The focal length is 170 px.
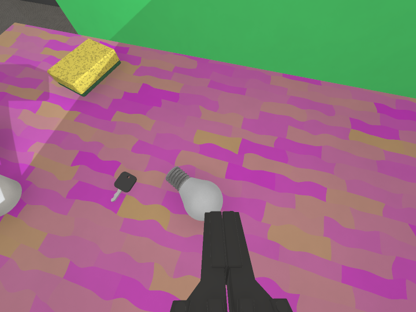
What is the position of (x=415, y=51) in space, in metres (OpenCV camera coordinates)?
(0.454, -0.229, 0.380)

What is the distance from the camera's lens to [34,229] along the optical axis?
0.238 m

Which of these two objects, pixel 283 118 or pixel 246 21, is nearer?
pixel 283 118

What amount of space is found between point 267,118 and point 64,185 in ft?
1.126

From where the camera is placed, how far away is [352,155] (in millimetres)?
278

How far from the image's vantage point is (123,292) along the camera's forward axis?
0.210m

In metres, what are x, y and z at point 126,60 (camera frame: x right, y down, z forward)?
(-0.173, -0.202, 0.368)

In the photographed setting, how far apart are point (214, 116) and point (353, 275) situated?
290 millimetres

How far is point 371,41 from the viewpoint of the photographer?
38.6cm

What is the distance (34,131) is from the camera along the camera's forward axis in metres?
0.300

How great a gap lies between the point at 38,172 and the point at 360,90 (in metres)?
0.576

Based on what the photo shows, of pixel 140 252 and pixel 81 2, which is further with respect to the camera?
pixel 81 2

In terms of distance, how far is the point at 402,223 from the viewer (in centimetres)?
23.8

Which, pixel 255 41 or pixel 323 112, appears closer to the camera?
pixel 323 112

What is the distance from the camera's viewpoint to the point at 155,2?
43.6cm

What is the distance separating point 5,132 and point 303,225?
0.502 meters

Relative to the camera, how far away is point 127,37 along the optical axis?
55.0 centimetres

